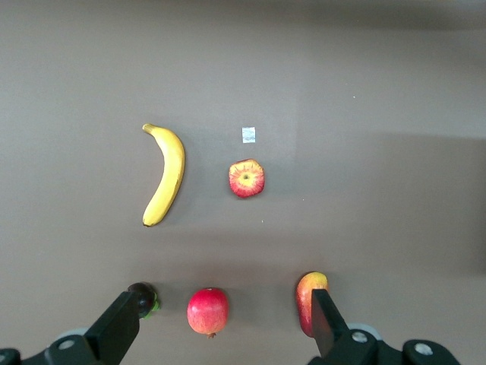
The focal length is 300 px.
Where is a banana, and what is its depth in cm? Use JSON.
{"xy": [171, 146], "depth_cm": 53.4}
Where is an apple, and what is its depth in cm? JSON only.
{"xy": [313, 280], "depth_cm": 53.9}
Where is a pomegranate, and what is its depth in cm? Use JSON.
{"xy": [208, 307], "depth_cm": 51.4}
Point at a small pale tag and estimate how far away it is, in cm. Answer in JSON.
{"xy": [247, 131], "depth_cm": 56.5}
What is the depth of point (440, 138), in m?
0.57
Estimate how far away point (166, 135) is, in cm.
53.8
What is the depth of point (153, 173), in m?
0.57
